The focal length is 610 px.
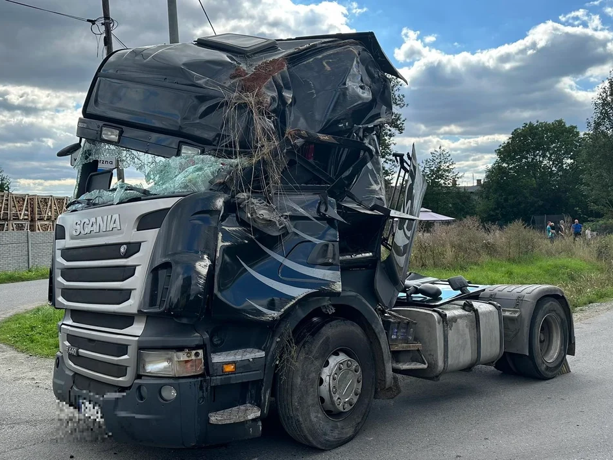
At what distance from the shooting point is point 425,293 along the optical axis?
6.24 metres

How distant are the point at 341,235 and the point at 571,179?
197ft

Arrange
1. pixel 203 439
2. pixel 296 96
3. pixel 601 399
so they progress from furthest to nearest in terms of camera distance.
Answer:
pixel 601 399
pixel 296 96
pixel 203 439

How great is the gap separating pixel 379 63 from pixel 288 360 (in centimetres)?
278

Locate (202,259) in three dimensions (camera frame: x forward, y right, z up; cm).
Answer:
(389, -67, -19)

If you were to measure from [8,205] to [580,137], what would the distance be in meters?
52.8

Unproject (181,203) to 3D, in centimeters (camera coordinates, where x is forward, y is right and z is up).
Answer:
(395, -82, 17)

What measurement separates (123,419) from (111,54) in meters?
3.16

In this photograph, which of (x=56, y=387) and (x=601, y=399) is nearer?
(x=56, y=387)

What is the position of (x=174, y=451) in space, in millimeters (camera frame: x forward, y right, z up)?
(4772, -1042, -1746)

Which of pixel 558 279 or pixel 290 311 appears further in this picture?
pixel 558 279

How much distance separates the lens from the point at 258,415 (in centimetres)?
416

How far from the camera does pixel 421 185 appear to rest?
5736 millimetres

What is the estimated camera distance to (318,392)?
4.56 metres

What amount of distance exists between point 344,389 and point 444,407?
5.97 feet

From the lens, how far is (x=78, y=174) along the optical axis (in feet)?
18.1

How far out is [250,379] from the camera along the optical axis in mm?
4135

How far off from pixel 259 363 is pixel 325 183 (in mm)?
1543

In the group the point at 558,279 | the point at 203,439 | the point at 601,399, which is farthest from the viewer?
the point at 558,279

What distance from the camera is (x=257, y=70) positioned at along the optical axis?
4600 mm

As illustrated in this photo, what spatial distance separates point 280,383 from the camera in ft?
14.4

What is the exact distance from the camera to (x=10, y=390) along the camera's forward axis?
266 inches

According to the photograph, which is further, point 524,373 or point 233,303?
point 524,373
